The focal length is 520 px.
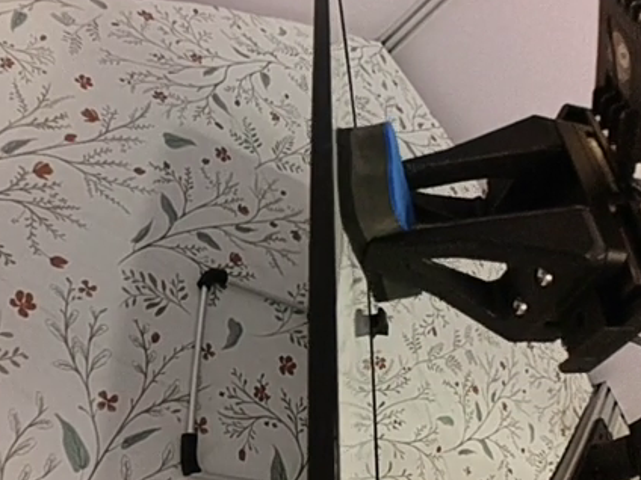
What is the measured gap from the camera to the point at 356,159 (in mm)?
164

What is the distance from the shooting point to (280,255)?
44.1cm

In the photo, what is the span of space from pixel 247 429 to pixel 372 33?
2.509ft

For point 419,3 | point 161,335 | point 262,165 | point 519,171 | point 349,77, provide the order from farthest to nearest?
point 419,3 → point 349,77 → point 262,165 → point 161,335 → point 519,171

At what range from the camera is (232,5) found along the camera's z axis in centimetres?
63.1

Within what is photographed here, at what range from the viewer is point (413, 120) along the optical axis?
777 mm

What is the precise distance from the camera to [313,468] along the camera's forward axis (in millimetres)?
85

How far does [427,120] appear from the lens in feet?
2.689

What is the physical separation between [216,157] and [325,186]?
1.137 ft

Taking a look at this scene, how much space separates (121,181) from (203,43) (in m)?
0.239

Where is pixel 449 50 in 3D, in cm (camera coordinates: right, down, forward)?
(22.9, -34.0, 86.1)

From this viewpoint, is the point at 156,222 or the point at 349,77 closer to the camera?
the point at 156,222

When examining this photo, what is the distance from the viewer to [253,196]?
45.7 cm

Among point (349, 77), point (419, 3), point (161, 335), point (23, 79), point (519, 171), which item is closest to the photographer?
point (519, 171)

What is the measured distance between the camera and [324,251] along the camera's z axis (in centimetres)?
11.3

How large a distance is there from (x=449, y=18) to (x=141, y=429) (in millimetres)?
833

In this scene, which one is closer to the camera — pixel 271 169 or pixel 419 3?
pixel 271 169

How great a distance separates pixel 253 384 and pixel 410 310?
0.717 ft

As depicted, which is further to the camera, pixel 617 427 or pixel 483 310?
pixel 617 427

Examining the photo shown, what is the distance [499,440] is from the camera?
50.3cm

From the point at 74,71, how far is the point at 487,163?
365mm

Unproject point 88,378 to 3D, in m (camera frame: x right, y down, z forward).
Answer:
(-0.140, 0.082, 0.281)

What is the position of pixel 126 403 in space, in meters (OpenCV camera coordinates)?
(-0.119, 0.099, 0.288)
